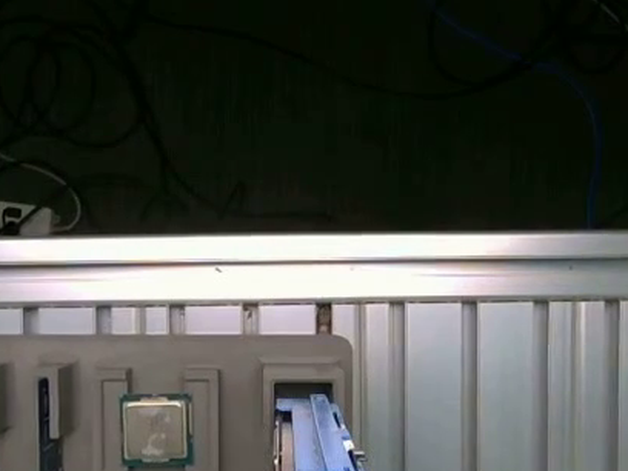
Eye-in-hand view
Does a 19 millimetres opening suffice to grasp the processor chip across its width? True or false?
False
How far is the processor chip from me, looking through this camera? Write numbers in words.
Three hundred thirteen millimetres
